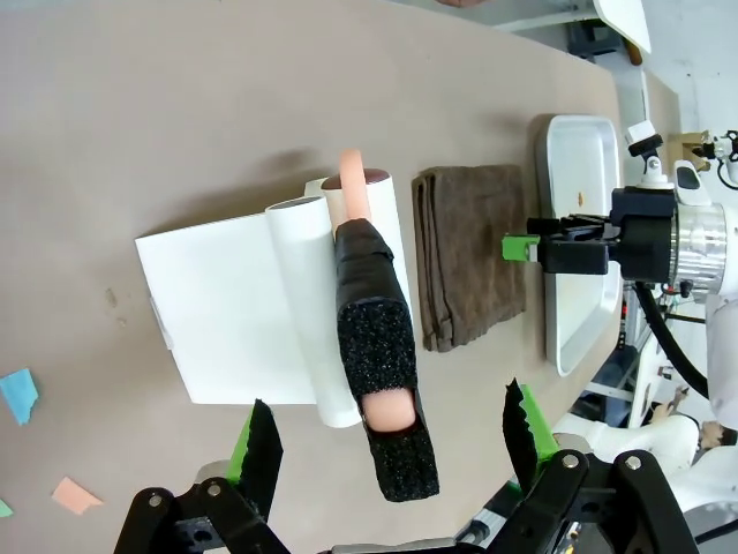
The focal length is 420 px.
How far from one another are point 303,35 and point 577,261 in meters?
0.274

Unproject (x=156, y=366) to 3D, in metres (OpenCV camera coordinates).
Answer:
(-0.128, 0.039, 0.216)

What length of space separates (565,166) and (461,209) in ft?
0.911

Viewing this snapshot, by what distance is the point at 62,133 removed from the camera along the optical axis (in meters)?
0.159

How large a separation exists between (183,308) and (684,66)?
4030 millimetres

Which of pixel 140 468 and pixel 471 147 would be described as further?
pixel 471 147

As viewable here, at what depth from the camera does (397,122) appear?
0.312 m

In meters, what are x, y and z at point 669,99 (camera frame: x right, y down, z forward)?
(1.908, -1.299, 2.024)

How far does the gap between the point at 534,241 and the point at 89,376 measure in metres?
0.344

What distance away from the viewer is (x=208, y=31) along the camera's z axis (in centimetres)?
19.9

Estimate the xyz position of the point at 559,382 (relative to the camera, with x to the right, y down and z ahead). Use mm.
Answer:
(303, 139, 637)

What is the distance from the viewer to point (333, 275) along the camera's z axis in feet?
0.582

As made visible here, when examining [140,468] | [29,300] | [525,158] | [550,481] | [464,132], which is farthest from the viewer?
[525,158]

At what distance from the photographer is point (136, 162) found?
0.191 metres

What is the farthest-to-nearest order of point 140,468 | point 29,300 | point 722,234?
point 722,234
point 140,468
point 29,300

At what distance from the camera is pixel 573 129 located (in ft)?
1.783

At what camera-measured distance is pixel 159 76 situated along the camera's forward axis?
7.39 inches

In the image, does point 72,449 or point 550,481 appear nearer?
point 550,481

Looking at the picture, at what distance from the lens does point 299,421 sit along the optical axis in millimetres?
293

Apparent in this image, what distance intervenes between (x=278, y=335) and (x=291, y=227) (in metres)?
0.060

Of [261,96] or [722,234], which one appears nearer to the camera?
[261,96]

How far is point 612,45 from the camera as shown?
9.676 feet

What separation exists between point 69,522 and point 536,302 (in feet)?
1.787
